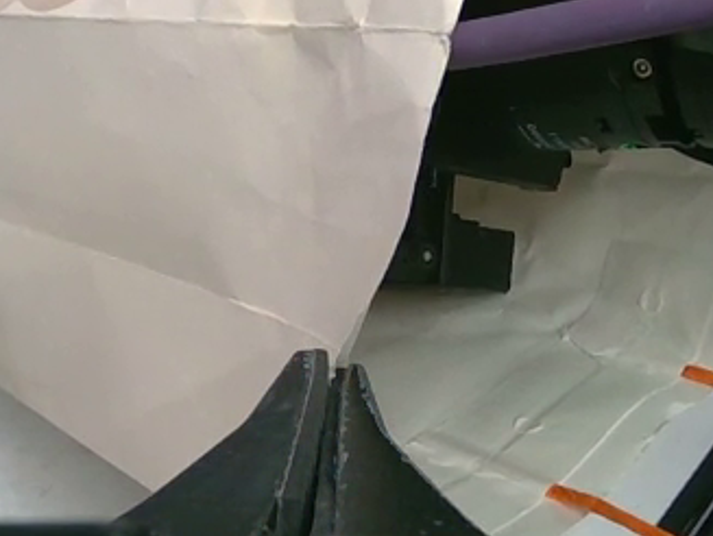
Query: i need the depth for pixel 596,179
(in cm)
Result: 28.1
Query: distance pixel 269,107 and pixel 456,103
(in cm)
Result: 9.8
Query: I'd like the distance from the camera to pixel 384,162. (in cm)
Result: 13.3
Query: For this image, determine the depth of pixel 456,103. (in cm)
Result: 23.3
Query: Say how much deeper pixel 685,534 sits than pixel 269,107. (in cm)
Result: 26.2
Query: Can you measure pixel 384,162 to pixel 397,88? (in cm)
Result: 1.1
